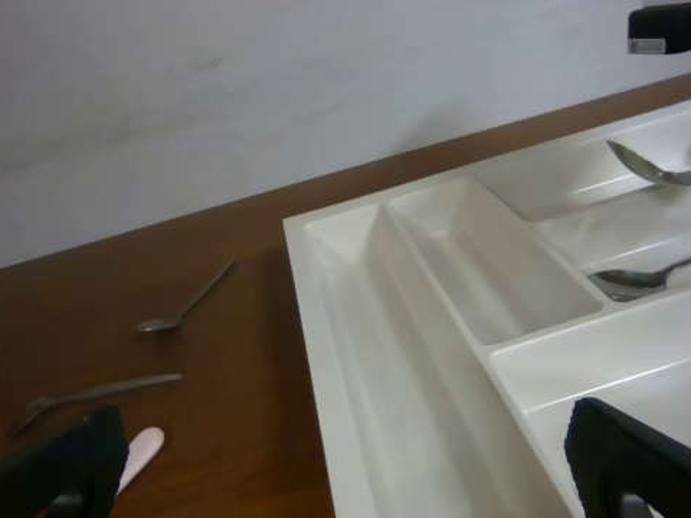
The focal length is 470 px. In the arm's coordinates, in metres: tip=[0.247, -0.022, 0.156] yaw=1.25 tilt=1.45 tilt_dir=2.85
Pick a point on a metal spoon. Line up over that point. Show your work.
Metal spoon: pixel (625, 285)
Going straight down, the gripper lands: below the picture
Error right in the picture ~ 0.171 m
Error up in the picture ~ 0.215 m
Picture right, in the arm's axes = (cos(yaw), sin(yaw)) = (cos(1.25), sin(1.25)) = (0.315, 0.949)
Picture up, in the arm's axes = (-sin(yaw), cos(yaw)) = (-0.949, 0.315)
Move = error right * picture right + error up * picture up = 0.171 * (0.315, 0.949) + 0.215 * (-0.949, 0.315) = (-0.150, 0.230) m
Target = tip + move = (0.247, -0.022) + (-0.150, 0.230) = (0.097, 0.208) m
Distance to move = sqrt((-0.150)**2 + 0.230**2) = 0.275 m
Already lined up (within 0.02 m)? 0.275 >= 0.02, so no
